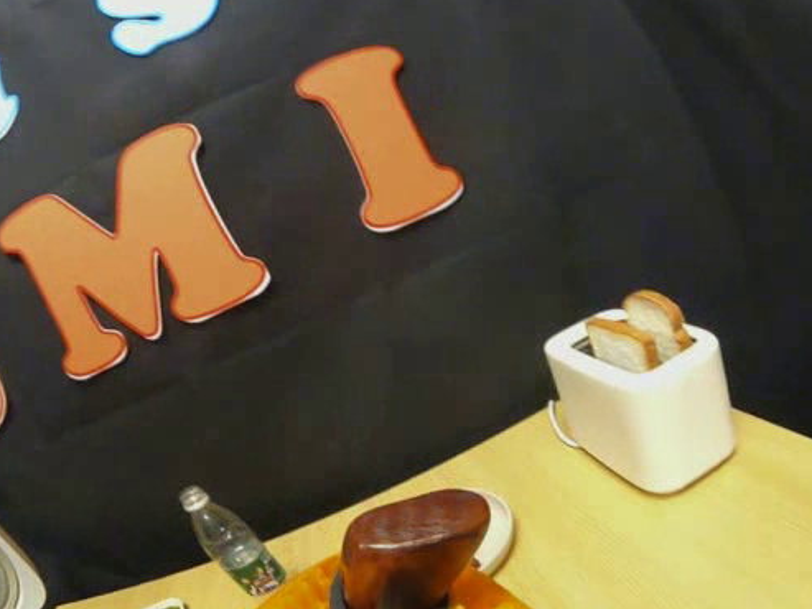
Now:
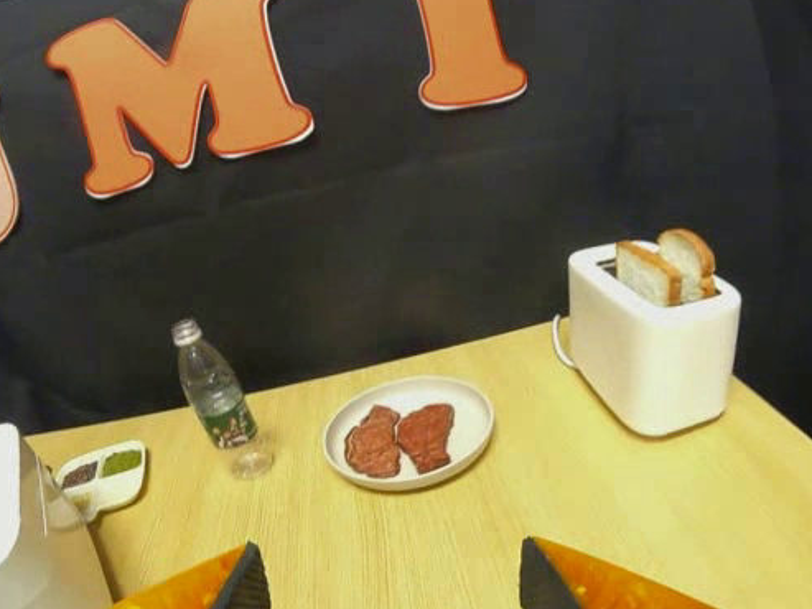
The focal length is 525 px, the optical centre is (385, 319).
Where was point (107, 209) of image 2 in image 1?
[91, 389]
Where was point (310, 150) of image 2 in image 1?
[272, 299]
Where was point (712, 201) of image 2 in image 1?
[666, 248]
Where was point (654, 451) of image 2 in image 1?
[677, 505]
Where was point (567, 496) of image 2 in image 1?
[601, 568]
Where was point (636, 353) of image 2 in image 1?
[631, 421]
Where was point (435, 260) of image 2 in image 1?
[419, 376]
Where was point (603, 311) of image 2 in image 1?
[590, 390]
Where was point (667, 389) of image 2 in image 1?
[672, 445]
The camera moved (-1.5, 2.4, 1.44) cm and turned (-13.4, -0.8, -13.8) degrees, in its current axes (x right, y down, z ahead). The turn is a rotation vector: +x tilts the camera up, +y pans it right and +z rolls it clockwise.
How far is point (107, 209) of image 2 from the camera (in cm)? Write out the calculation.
Same point in image 1: (91, 389)
Lens distortion: too large to triangulate
Depth ≈ 70.3 cm
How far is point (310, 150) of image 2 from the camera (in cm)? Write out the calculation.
Same point in image 1: (272, 299)
Lens distortion: too large to triangulate
Depth ≈ 69.2 cm
